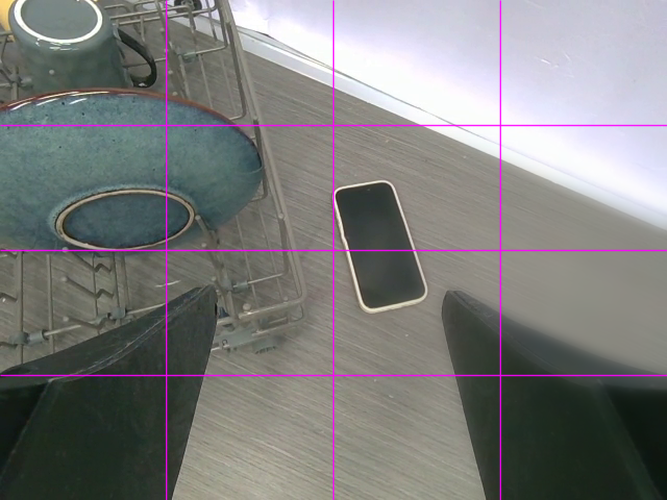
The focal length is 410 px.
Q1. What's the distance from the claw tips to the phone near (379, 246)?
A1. 31.2 centimetres

